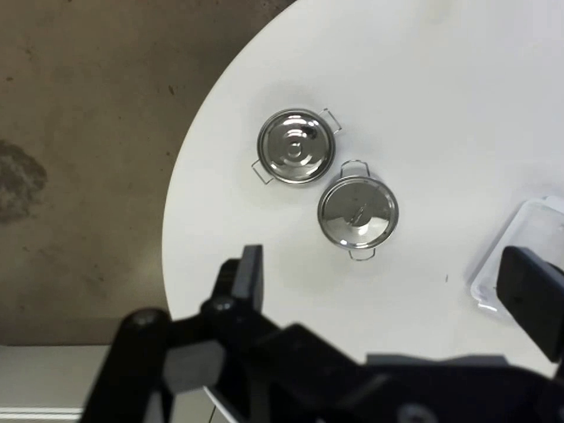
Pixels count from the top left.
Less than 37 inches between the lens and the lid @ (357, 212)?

yep

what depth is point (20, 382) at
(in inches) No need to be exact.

58 inches

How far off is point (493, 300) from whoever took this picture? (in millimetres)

601 millimetres

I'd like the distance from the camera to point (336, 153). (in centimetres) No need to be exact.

58 centimetres

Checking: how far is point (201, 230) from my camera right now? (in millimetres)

652 millimetres

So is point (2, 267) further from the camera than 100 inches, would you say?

nope

